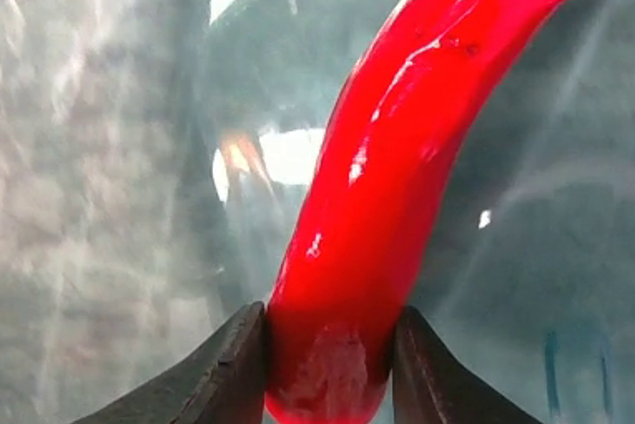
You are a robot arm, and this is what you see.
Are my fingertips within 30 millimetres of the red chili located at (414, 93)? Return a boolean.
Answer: false
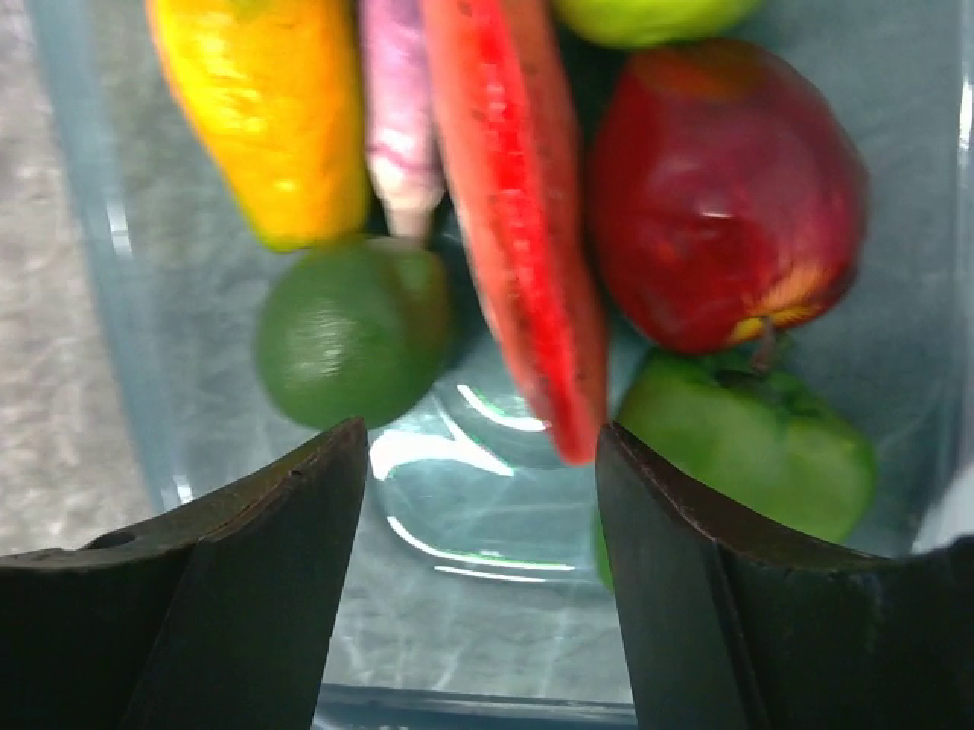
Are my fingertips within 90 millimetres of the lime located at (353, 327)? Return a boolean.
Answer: true
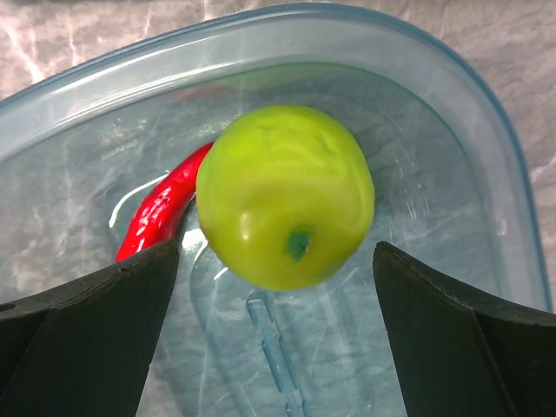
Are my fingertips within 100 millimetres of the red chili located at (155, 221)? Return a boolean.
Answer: true
